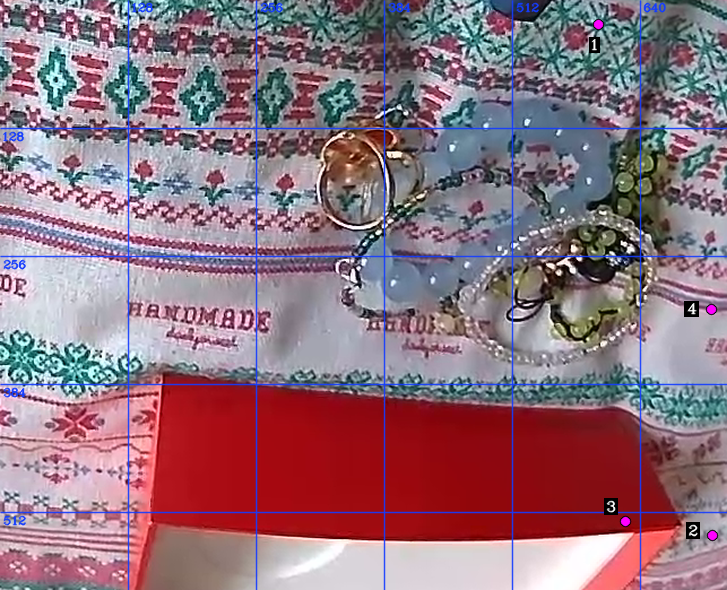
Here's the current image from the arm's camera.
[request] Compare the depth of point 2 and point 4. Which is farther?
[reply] point 2
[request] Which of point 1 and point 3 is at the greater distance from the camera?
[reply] point 3
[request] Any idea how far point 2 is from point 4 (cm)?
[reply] 14.6 centimeters
